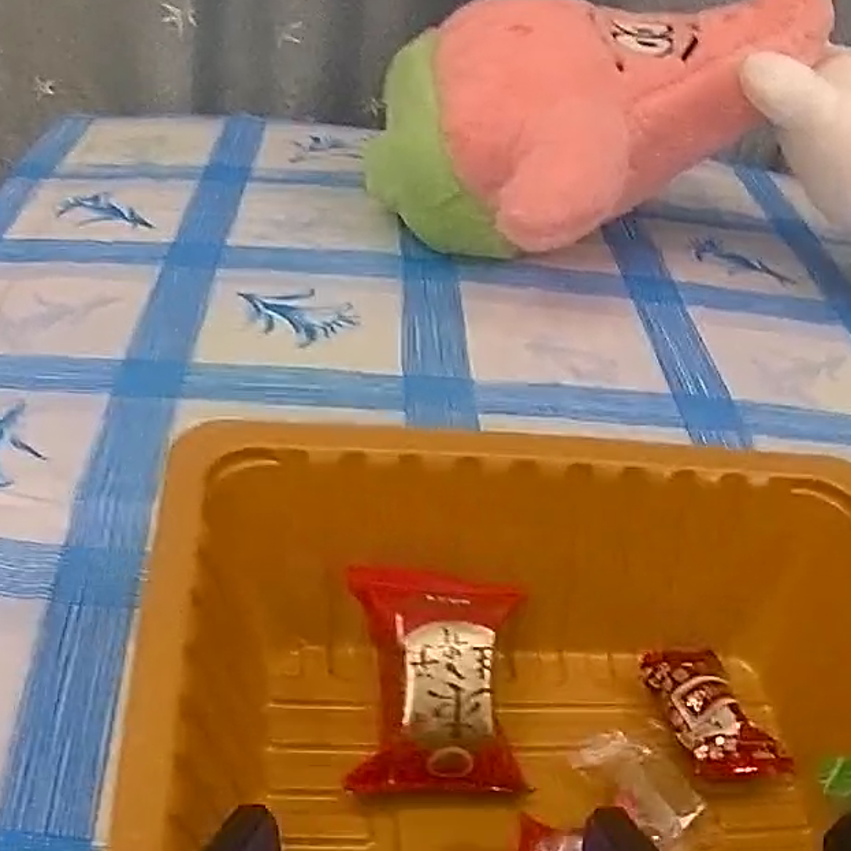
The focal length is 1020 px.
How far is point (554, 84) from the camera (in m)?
0.43
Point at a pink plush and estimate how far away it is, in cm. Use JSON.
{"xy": [572, 106], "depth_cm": 43.0}
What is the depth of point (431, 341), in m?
0.44
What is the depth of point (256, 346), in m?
0.43
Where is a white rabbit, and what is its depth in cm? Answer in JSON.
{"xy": [846, 118], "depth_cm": 42.3}
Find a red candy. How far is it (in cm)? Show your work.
Pixel: (435, 624)
Endpoints: (435, 573), (435, 791)
Size in the image = 791 − 573 = 218 px
Real size ≈ 6.1 cm
Depth = focal length × real size / size in the image = 1020 × 6.1 / 218 = 28.5 cm
